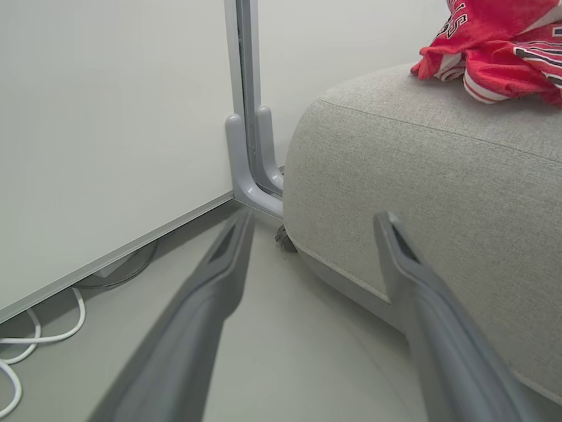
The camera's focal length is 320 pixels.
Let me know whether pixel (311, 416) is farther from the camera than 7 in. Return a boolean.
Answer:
true
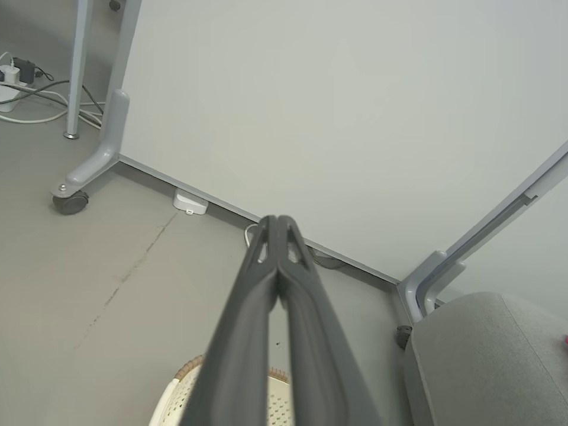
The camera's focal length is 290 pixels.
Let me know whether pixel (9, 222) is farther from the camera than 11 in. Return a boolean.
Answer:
true
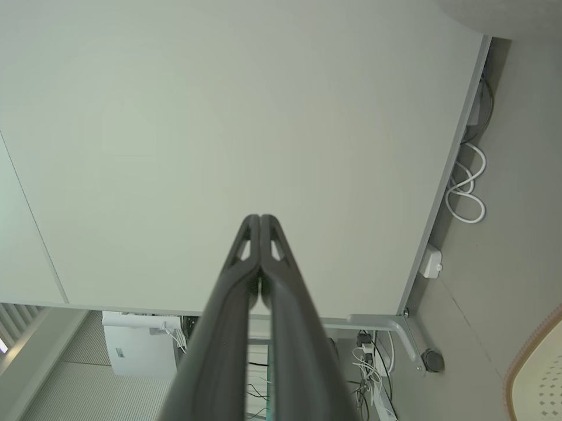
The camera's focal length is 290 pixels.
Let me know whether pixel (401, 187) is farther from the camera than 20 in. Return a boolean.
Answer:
true
